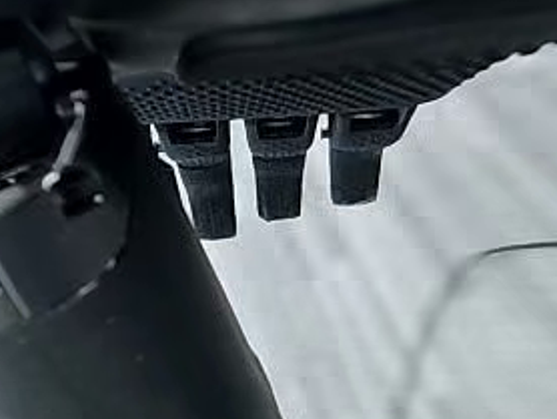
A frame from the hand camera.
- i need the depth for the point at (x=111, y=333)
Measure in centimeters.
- Looking through the camera, the point at (x=111, y=333) is about 6.2 cm away.
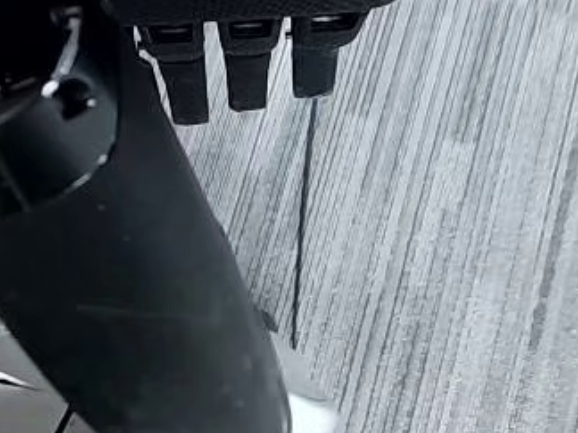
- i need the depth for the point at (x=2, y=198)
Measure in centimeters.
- Looking through the camera, the point at (x=2, y=198) is about 5.8 cm away.
